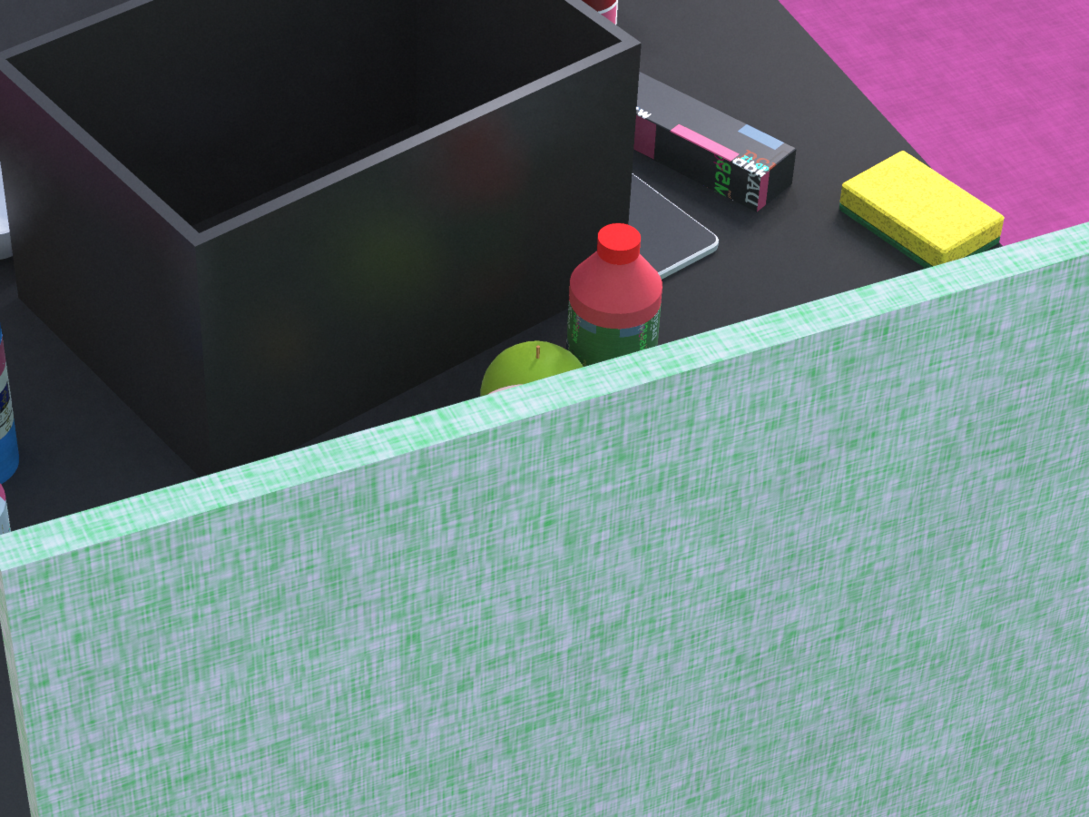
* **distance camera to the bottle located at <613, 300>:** 1.84 m
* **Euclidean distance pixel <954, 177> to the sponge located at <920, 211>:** 1.57 m
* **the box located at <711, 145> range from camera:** 2.09 m
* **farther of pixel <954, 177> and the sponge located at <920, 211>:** pixel <954, 177>
